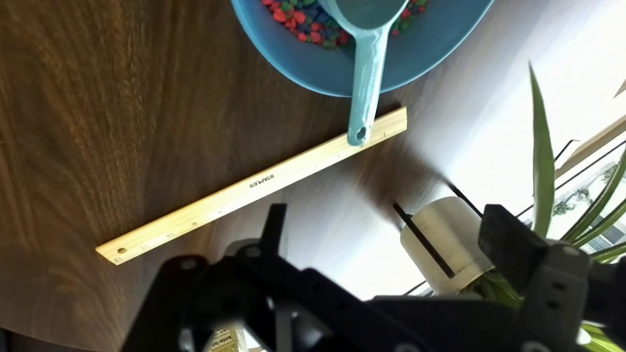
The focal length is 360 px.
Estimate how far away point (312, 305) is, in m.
0.084
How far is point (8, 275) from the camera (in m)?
0.303
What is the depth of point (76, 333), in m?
0.382
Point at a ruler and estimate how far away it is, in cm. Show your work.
Position in the image: (259, 183)
Edge pixels: (104, 258), (407, 117)
Size in pixels = √((407 - 104)² + (258 - 117)²) = 334 px
True size ≈ 31.3 cm
Distance from the camera = focal length · true size / size in pixels = 360 · 31.3 / 334 = 33.7 cm
